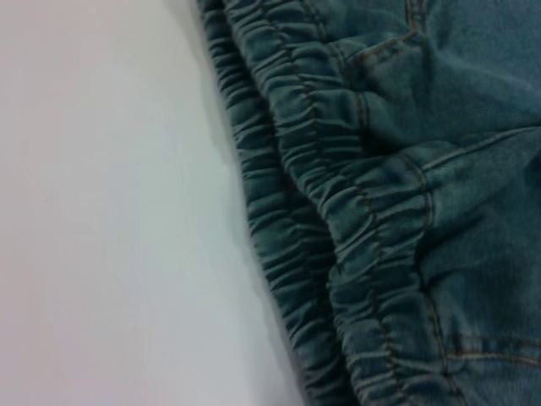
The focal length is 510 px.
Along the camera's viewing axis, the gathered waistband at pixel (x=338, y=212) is 19.8 centimeters out.
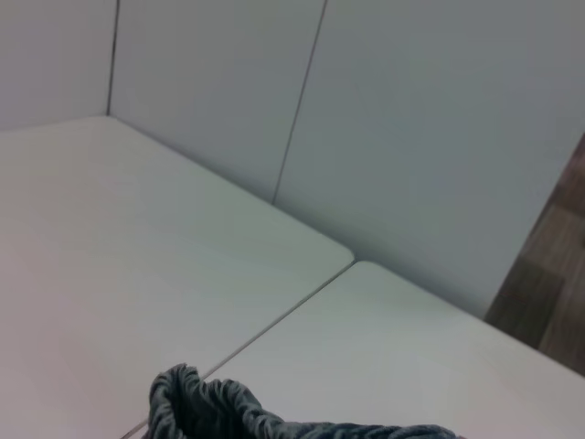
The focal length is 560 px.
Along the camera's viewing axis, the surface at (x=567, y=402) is 67.2 centimeters out.
